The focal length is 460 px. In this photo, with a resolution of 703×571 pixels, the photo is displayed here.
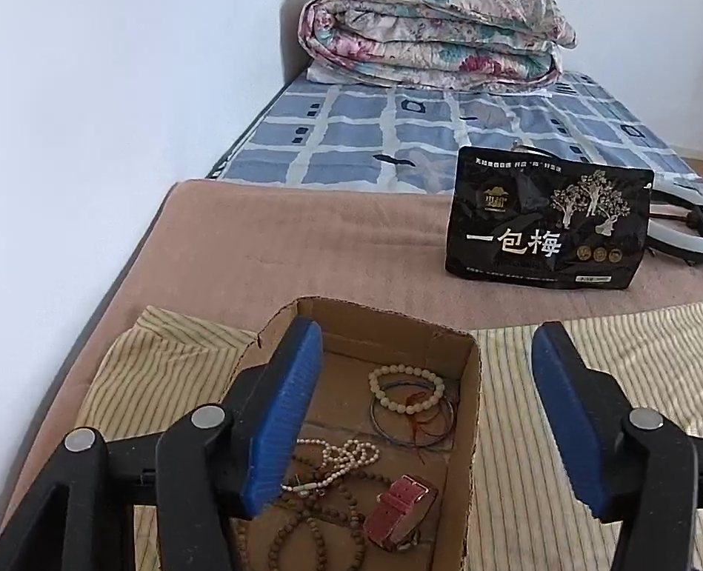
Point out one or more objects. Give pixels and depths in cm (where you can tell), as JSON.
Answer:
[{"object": "brown bead string", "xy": [311, 549]}, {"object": "white bead necklace", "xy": [339, 460]}, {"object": "black snack bag", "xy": [548, 219], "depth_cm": 47.2}, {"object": "shallow cardboard box", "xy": [465, 456], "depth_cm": 30.0}, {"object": "cream bead bracelet", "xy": [407, 389]}, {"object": "red-strapped watch", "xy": [399, 507], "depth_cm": 26.1}]

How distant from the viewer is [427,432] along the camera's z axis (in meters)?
0.359

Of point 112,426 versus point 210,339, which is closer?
point 112,426

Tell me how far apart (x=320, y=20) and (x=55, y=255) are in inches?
35.59

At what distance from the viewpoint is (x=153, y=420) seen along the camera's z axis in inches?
14.22

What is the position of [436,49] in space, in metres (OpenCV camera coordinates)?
(0.209, -0.605, 1.056)

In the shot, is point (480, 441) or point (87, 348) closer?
point (480, 441)

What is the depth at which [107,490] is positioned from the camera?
2.93 inches

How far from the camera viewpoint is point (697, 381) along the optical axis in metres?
0.369

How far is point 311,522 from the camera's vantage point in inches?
11.69

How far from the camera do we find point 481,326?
0.461 meters

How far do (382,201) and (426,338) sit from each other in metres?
0.301

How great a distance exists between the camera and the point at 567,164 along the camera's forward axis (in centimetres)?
43.9

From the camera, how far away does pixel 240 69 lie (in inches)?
32.40

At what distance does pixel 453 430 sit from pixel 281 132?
72.1cm

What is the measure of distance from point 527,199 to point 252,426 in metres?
0.451

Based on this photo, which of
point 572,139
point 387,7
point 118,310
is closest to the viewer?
point 118,310

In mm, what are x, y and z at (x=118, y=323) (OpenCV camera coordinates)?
(-251, 48, 447)
